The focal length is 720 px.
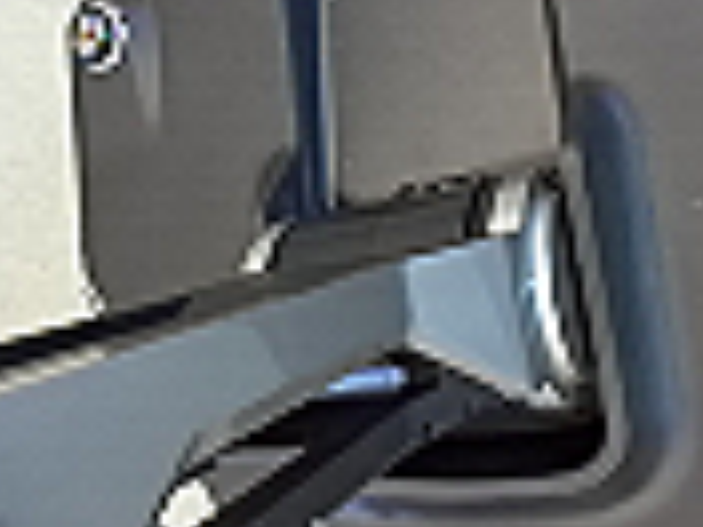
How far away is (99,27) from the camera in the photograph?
58.3 centimetres

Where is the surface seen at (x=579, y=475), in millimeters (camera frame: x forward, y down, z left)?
(361, 108, -116)

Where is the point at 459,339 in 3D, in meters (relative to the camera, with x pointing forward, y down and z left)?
(0.284, 0.030, -0.043)

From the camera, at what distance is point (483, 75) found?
46.8 centimetres

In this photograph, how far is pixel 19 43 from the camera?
3.429 ft

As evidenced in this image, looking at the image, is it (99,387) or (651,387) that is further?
(651,387)

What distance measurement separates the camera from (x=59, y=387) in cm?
14.6

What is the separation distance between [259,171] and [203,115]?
0.232 feet

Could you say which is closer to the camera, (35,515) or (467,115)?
(35,515)

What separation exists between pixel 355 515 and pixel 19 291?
2.628 feet

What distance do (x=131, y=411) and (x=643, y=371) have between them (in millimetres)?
279

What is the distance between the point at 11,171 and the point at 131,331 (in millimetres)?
979

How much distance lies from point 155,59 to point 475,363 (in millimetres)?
400

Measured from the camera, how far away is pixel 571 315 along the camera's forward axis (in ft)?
1.117

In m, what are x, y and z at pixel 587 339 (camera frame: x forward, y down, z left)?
(0.354, 0.038, -0.119)

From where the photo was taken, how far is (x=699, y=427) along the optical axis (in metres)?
0.351

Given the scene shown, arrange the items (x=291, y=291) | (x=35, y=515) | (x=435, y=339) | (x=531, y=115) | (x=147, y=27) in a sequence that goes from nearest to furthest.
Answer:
(x=35, y=515)
(x=291, y=291)
(x=435, y=339)
(x=531, y=115)
(x=147, y=27)

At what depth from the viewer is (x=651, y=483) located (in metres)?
0.363

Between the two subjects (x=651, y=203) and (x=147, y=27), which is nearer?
(x=651, y=203)

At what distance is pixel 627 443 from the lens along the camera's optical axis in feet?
1.152

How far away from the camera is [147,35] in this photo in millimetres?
577

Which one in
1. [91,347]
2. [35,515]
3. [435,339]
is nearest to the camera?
[35,515]

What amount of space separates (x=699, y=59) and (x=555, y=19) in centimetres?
9.0
